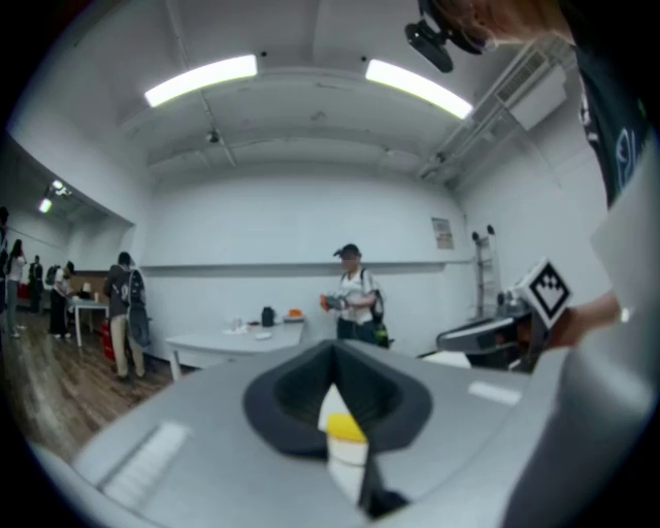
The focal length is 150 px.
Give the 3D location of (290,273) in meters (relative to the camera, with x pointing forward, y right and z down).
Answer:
(1.908, -0.511, 0.122)

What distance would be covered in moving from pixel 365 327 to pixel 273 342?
0.786m

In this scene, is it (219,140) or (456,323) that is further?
(456,323)

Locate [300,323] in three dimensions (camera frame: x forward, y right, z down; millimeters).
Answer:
(1710, -351, 685)

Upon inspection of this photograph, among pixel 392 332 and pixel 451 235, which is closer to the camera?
pixel 392 332

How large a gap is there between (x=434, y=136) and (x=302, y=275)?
2909mm

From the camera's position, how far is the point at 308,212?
1.991m

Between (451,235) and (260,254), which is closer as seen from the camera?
(260,254)

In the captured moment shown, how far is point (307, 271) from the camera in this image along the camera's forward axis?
1940mm

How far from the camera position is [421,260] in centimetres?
210.7

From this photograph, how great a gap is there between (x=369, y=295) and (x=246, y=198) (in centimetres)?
200.3

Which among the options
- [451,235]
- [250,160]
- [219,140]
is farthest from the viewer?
[451,235]

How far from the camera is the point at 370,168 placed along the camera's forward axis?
2299 millimetres

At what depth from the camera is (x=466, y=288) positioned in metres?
2.231

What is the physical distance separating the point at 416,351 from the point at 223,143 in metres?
3.981

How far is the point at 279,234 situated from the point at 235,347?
137.5cm

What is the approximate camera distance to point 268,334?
116.4 centimetres

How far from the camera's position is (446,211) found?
2.379m

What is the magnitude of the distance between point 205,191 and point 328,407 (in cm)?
283.5

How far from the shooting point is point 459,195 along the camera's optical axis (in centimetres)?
242.8

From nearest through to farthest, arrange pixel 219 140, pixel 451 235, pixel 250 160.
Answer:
1. pixel 219 140
2. pixel 250 160
3. pixel 451 235

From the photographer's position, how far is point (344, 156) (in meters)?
2.111

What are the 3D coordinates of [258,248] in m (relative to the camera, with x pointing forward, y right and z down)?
(1.818, -0.901, -0.199)
